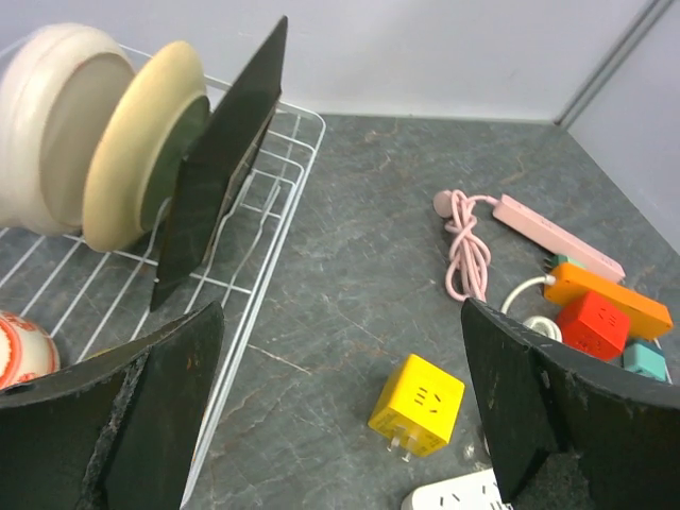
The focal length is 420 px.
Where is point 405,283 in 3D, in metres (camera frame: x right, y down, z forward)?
(0.072, 0.032, 0.509)

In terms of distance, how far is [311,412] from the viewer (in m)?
0.385

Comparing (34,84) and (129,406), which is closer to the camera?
(129,406)

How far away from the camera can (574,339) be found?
489 mm

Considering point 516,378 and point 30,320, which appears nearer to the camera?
point 516,378

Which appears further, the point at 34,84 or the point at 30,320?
the point at 30,320

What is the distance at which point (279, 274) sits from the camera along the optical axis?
0.466 m

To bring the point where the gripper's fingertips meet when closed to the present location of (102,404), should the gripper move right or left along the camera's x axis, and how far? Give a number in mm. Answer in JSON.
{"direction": "left", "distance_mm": 43}

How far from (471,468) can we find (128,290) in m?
0.370

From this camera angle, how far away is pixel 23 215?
1.067ft

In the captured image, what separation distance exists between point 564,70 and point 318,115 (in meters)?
0.527

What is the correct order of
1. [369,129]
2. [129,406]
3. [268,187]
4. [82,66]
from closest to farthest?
[129,406] → [82,66] → [268,187] → [369,129]

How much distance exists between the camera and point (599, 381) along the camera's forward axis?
7.6 cm

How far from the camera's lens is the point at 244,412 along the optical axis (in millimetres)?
369

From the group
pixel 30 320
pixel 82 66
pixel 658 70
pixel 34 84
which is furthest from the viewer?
pixel 658 70

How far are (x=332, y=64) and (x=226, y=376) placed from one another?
48.9 centimetres

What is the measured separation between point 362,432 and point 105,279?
28.4 centimetres

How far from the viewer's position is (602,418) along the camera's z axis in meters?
0.068

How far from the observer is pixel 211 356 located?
138 mm

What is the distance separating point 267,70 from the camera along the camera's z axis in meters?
0.325

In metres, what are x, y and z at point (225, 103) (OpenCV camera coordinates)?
(-0.075, -0.095, 0.258)

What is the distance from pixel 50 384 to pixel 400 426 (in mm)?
325

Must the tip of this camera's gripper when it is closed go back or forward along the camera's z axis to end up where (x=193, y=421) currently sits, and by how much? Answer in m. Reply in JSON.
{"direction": "back", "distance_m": 0.028}

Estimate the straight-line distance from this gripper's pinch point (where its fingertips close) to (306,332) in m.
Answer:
0.292

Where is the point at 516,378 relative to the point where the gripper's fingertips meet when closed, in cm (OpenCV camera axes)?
(4.4, 1.1, -4.8)

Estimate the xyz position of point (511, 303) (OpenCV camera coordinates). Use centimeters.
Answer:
(21.5, 6.1, 53.9)

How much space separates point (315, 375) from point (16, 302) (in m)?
0.276
